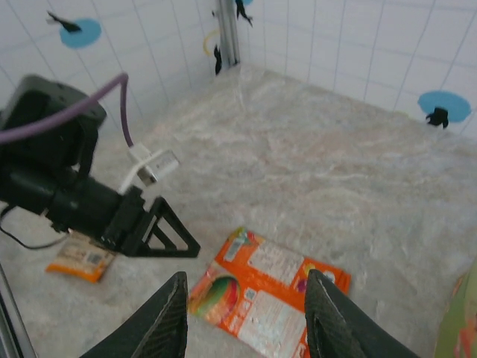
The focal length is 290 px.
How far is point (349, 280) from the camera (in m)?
0.365
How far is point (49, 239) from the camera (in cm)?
46.9
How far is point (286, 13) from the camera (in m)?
0.675
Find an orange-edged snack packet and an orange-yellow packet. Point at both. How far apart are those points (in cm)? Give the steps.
Orange-edged snack packet: pixel (249, 294), depth ≈ 34.3 cm
Orange-yellow packet: pixel (80, 259), depth ≈ 41.2 cm
Gap in the image plane ≈ 24.0 cm
Depth gap = 41.2 - 34.3 = 6.9 cm
Straight-line distance = √(gap in the image plane² + depth gap²) = √(24.0² + 6.9²) = 25.0 cm
